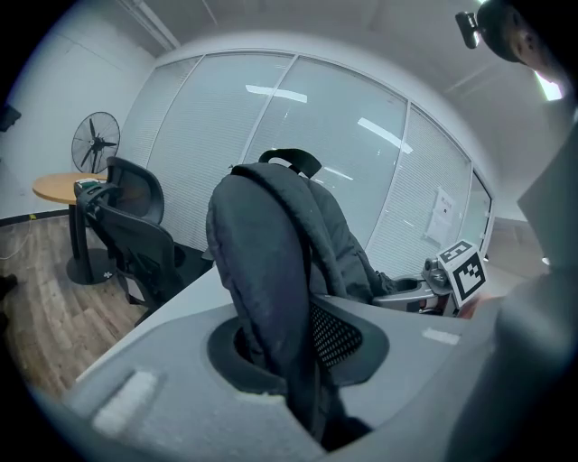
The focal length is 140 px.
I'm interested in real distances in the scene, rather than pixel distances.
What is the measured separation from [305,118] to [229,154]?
61.6 centimetres

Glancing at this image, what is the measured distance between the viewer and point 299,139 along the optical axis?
0.86 meters

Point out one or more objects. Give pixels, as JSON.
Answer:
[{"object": "backpack", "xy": [272, 254]}]

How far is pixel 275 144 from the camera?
87.0 cm

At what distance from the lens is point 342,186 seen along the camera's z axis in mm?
905

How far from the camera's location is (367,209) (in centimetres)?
92.6

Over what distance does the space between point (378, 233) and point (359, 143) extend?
0.69 metres

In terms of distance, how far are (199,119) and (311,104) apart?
0.93 m

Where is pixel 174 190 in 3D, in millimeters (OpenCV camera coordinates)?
(-980, -326, 925)

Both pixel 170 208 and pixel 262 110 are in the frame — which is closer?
pixel 262 110

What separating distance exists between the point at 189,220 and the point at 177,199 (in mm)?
216

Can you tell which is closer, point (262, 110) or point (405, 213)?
point (262, 110)

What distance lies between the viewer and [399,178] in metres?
0.88

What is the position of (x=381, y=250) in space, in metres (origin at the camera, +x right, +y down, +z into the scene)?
(0.720, 0.168, 0.964)

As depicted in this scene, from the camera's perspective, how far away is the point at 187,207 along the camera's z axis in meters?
0.94

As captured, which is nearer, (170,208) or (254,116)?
(254,116)

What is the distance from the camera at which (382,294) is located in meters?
0.19

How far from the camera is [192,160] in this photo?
885 mm
